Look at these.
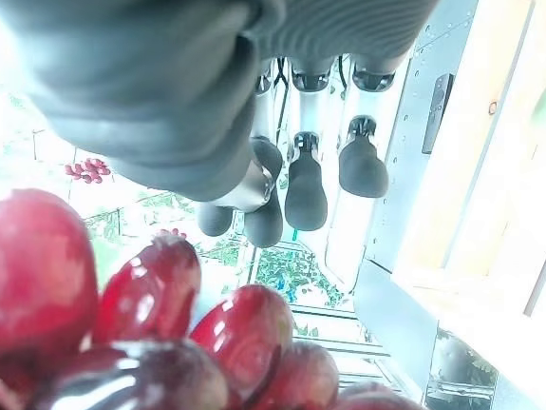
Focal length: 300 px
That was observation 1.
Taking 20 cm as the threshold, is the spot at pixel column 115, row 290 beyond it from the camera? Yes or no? no
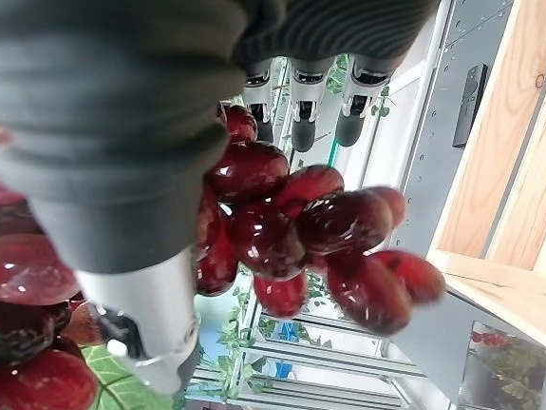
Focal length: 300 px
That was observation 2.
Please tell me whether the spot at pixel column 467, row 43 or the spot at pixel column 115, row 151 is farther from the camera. the spot at pixel column 467, row 43
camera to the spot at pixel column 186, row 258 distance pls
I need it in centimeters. 7.1 cm
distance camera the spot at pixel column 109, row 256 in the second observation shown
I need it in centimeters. 6.0 cm
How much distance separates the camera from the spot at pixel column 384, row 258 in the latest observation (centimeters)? 10.9 cm
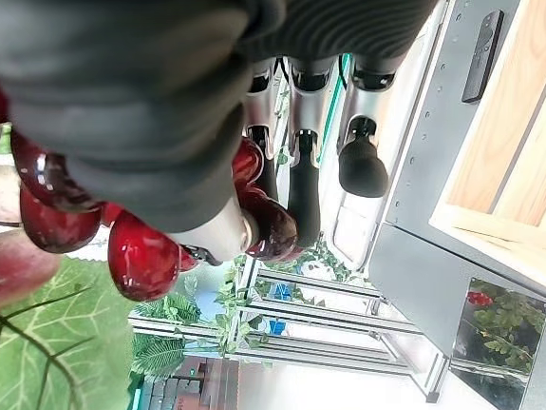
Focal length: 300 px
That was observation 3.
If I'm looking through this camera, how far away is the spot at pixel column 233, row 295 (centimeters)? 90.9 cm
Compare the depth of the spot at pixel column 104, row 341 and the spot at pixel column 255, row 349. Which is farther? the spot at pixel column 255, row 349
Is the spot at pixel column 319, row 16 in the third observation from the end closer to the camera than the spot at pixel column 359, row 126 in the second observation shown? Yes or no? yes
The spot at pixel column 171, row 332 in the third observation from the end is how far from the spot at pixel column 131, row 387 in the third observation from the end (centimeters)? 1.8 cm
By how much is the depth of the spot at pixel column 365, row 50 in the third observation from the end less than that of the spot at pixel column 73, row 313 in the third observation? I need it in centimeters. 4.2 cm
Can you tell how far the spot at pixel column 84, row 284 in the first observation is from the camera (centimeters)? 7.3 cm
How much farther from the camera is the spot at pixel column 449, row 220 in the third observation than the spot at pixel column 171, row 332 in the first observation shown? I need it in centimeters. 25.1 cm
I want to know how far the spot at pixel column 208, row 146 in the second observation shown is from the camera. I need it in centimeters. 6.2 cm
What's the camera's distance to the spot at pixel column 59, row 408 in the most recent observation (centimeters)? 12.1 cm
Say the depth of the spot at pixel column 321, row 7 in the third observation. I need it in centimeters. 6.6 cm
